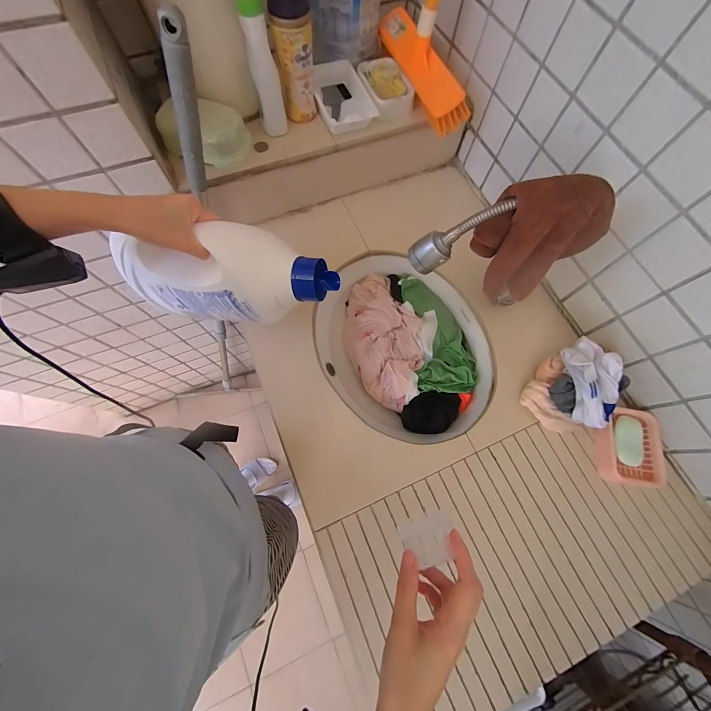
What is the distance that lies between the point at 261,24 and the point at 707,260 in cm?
69.1

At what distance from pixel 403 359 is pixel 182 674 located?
504 mm

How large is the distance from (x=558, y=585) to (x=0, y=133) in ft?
3.27

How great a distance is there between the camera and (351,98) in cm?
61.6

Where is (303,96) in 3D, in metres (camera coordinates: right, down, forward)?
(-0.095, -0.476, 0.551)

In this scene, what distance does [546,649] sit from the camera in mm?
432

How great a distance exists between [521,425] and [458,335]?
207 millimetres

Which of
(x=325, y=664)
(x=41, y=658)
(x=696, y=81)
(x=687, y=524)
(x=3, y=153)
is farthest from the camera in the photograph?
(x=325, y=664)

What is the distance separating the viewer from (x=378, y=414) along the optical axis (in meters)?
0.59

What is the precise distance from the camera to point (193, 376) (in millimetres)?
1265

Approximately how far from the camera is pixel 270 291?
1.293 ft

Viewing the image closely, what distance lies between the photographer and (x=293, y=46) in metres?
0.47

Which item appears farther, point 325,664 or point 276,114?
point 325,664

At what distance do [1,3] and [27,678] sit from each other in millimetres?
555

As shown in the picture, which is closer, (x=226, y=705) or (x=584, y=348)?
(x=584, y=348)

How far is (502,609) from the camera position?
1.446 feet

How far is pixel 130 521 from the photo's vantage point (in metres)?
0.22

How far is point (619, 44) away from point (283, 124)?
508mm

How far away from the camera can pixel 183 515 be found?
0.28 metres

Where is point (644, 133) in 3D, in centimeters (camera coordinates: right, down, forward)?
(38.0, -29.2, 39.4)

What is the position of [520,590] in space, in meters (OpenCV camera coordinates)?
(0.252, 0.358, 0.457)

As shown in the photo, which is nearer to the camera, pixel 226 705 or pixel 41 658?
pixel 41 658

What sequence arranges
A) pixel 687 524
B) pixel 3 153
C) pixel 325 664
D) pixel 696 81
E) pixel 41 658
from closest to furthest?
pixel 41 658 < pixel 696 81 < pixel 3 153 < pixel 687 524 < pixel 325 664
